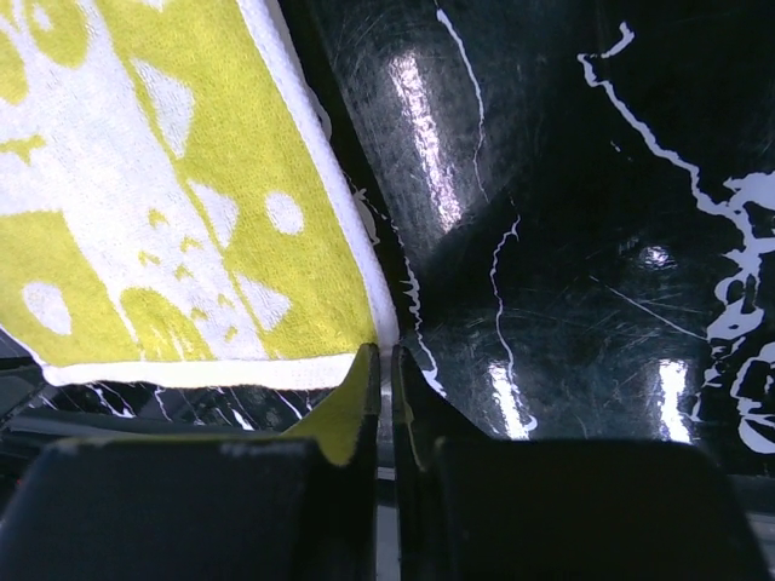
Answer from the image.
> is it lined up with the towel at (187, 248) within 4.4 centimeters or not
True or false?
false
> What forward distance along the gripper's pointing direction separates the fingertips from the towel, in cm?
3.8 centimeters
